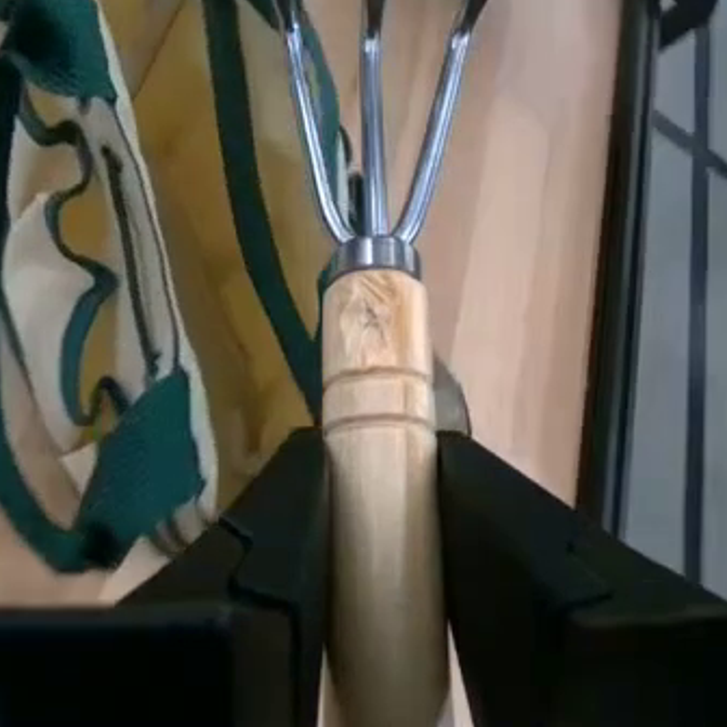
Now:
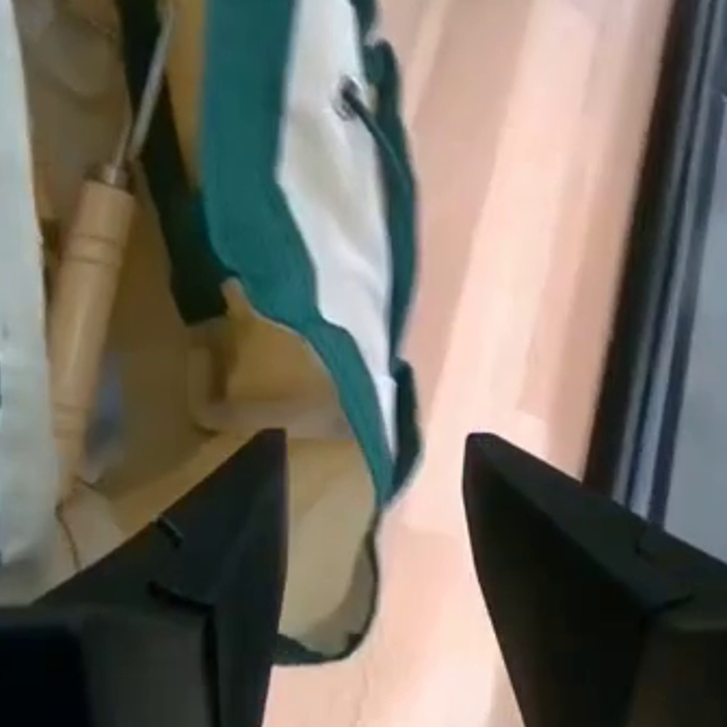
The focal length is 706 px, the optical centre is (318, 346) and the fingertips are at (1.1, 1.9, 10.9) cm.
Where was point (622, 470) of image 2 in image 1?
[606, 513]
